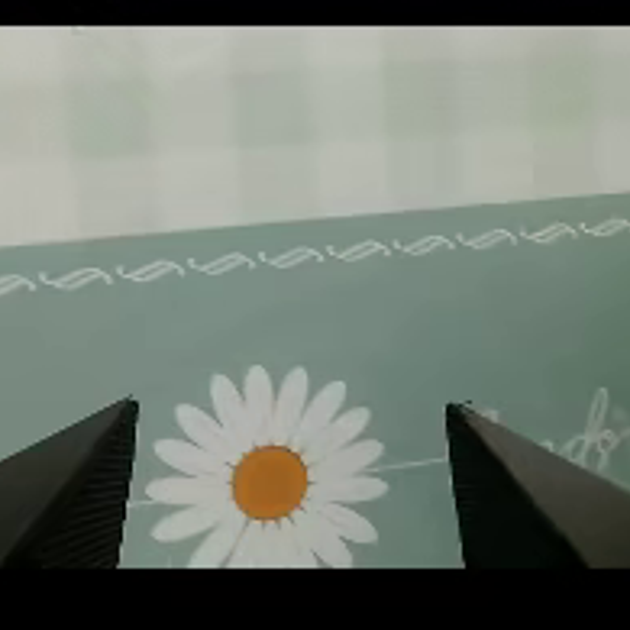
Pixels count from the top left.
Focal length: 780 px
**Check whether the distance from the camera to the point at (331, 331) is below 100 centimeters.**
yes

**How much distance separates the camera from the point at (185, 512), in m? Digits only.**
0.374

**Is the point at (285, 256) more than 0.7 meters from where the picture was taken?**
no

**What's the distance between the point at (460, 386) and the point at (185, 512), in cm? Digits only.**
15.2

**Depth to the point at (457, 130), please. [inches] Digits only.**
15.8

